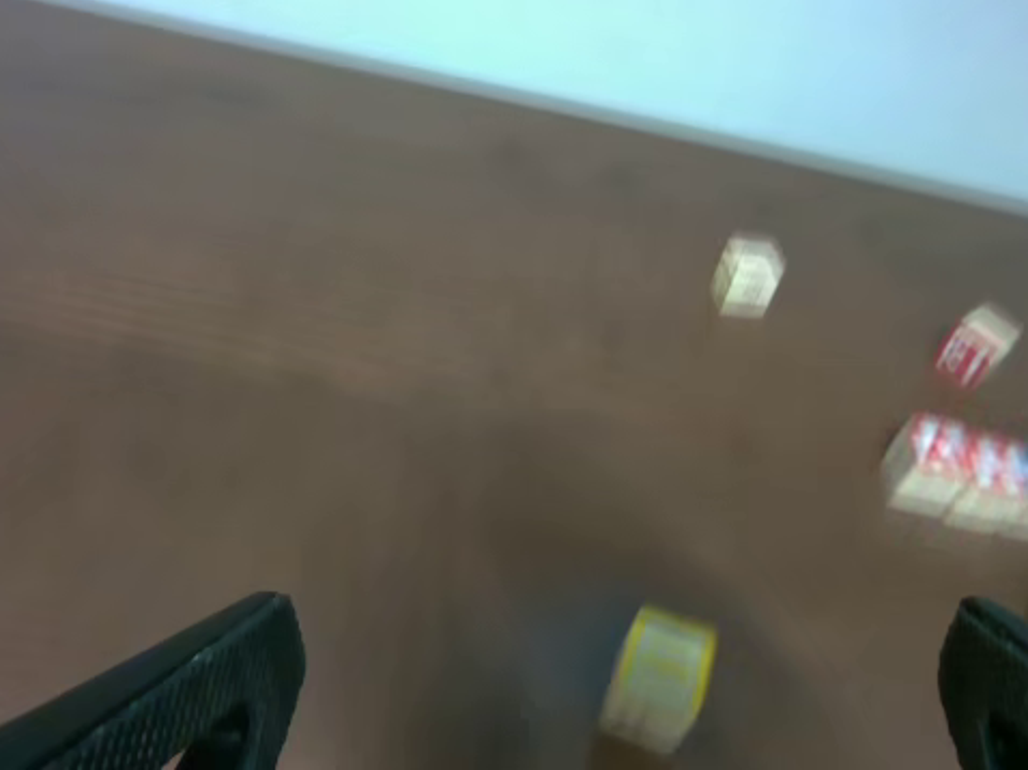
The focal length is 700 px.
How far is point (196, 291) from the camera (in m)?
0.362
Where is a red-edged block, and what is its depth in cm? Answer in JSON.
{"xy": [981, 340], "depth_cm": 42.5}
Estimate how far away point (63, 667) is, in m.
0.232
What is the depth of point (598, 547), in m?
0.307
